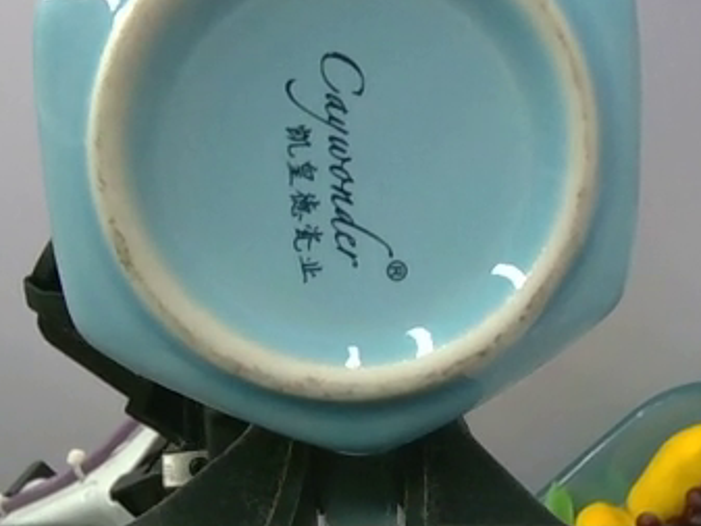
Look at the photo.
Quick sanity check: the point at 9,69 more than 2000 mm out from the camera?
No
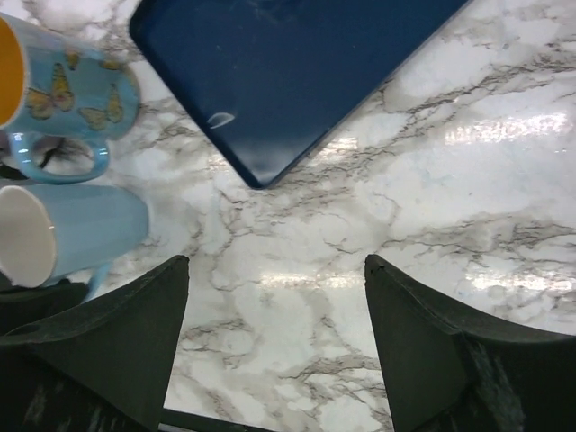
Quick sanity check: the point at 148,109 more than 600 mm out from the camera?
No
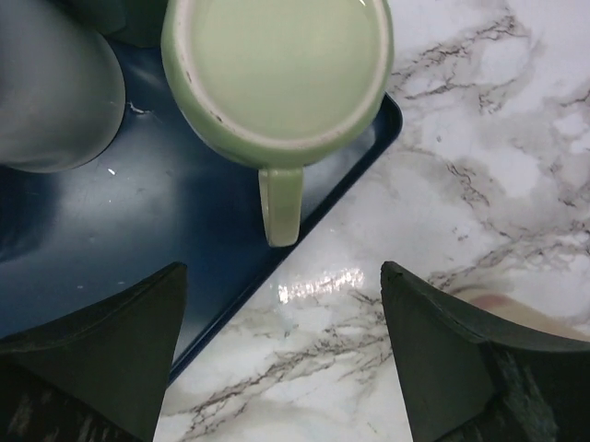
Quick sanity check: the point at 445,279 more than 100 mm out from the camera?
Yes
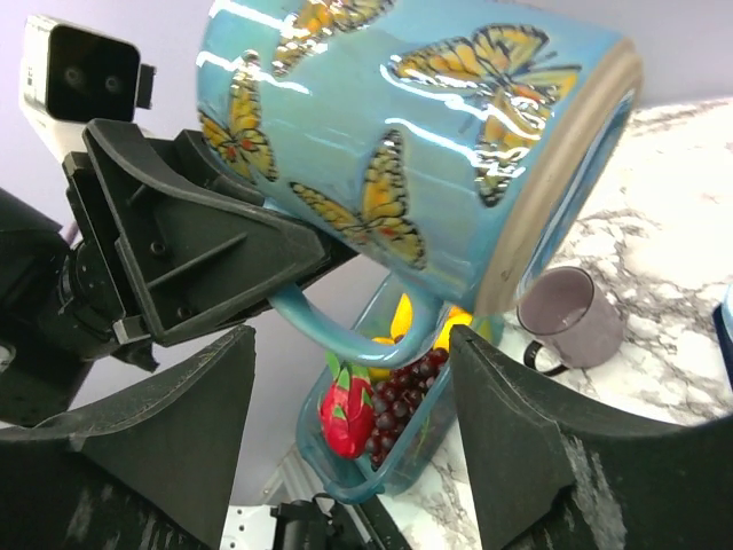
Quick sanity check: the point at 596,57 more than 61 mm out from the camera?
Yes
